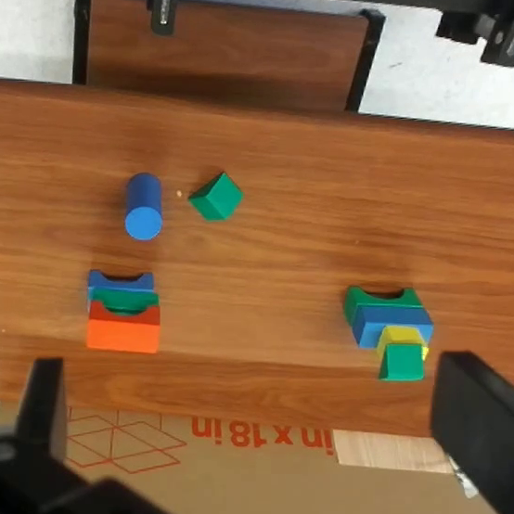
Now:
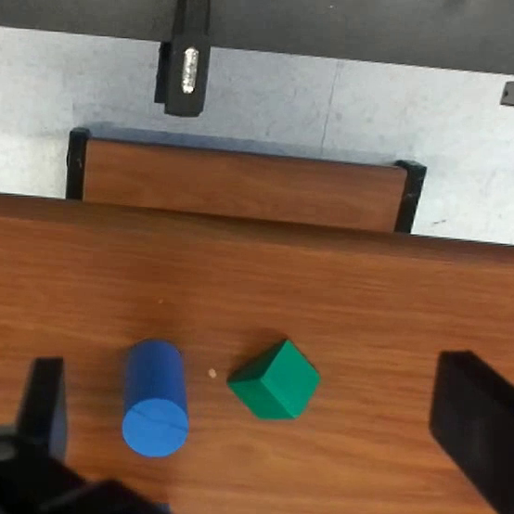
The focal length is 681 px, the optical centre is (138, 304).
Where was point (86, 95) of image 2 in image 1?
out of view
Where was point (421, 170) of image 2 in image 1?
[381, 19]
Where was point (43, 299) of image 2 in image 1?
[76, 148]
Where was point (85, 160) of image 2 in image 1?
[90, 12]
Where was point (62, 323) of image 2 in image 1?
[88, 163]
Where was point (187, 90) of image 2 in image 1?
[164, 22]
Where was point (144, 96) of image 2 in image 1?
out of view
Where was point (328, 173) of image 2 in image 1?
[299, 23]
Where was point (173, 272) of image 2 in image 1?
[155, 132]
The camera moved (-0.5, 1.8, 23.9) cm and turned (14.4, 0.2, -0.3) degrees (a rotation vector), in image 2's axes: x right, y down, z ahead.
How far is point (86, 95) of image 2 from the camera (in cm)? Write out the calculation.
Match in image 1: out of view, so can't triangulate
Estimated depth ≈ 102.6 cm
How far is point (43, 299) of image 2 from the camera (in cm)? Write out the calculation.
Match in image 1: (76, 148)
Lens distortion: small
With the camera's turn undone = (76, 148) rotated by (-14.4, -0.2, 0.3) degrees = (76, 321)
Disparity in x = 76 - 43 = 33 px
Pixels from centre = 76 - 138 = -62 px
Depth = (focal length × move right - pixels from centre × move ahead) / disparity = (681 × (-0.5) - (-62) × 23.9) / 33 = (-340.5 - (-1481.8)) / 33 = 1141.3 / 33 = 34.6 cm
